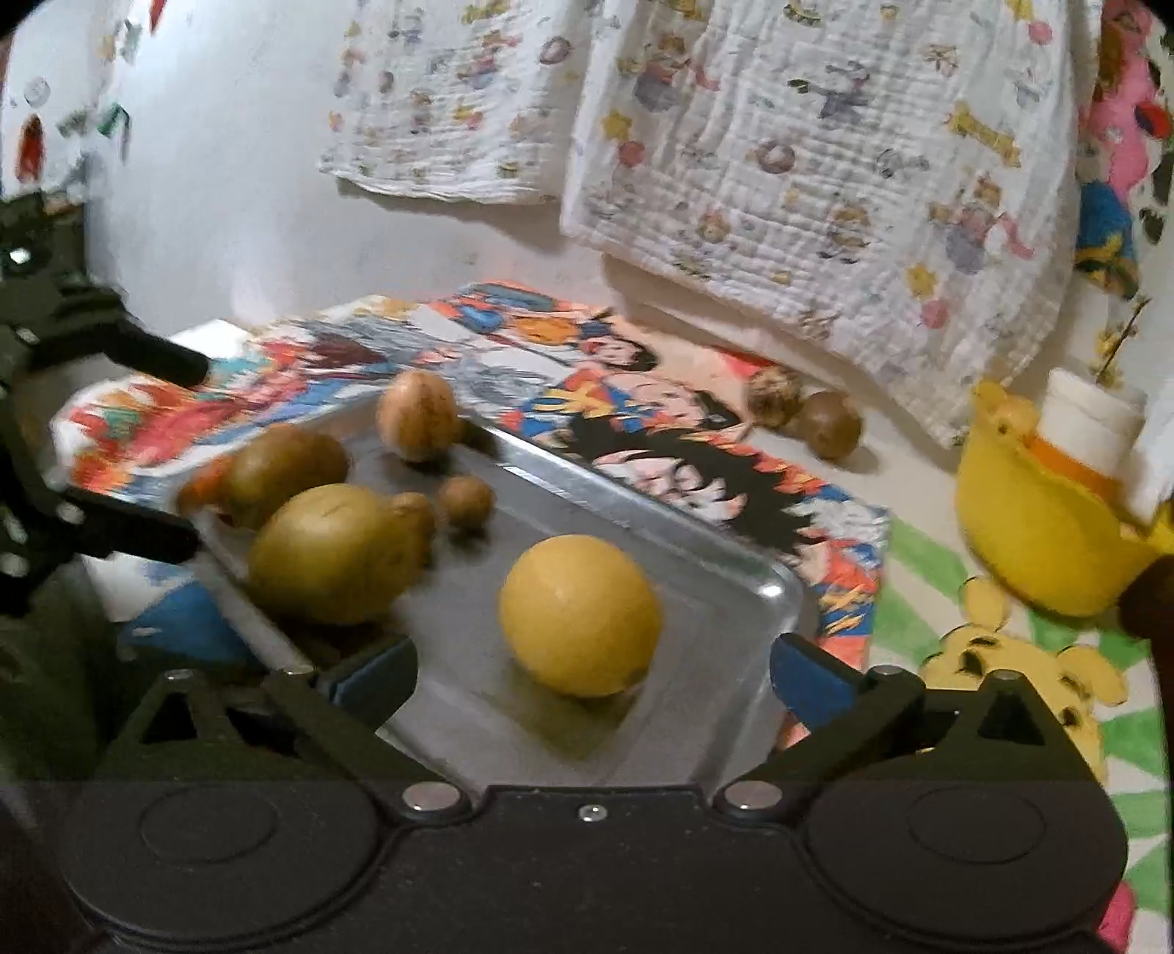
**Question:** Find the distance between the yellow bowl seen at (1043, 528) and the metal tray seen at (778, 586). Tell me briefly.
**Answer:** Roughly 0.190m.

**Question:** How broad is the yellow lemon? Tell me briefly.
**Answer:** My estimate is 0.056m.

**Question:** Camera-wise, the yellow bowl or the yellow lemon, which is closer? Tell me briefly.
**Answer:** The yellow lemon, it seems.

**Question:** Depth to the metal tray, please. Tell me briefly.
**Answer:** About 0.260m.

